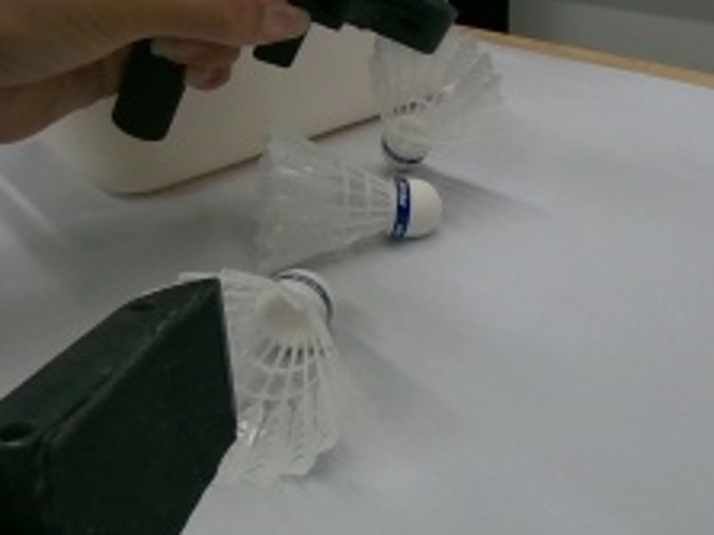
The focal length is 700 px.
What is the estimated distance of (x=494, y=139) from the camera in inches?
15.97

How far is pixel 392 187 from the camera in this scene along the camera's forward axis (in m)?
0.30

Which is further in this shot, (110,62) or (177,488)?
(110,62)

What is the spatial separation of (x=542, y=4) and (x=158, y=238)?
1.60 meters

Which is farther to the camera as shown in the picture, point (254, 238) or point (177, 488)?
point (254, 238)

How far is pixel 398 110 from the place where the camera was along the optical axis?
333 millimetres

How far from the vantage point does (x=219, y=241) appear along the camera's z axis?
1.097 feet

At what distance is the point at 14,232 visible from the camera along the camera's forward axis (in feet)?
1.22

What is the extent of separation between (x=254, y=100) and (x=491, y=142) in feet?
0.44

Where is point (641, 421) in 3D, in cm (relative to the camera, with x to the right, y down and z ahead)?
(8.5, 4.6, 19.6)

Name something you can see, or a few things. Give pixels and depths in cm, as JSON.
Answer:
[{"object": "shuttlecock", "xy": [433, 84], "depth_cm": 32.6}]

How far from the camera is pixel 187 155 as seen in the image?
386 millimetres

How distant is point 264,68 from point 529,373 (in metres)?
0.24

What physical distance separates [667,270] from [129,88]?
0.752 ft

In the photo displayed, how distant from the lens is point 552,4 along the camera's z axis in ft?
5.49

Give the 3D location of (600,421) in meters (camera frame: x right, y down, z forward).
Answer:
(0.073, 0.046, 0.199)

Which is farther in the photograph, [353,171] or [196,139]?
[196,139]

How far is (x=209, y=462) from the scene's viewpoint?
9.0 cm
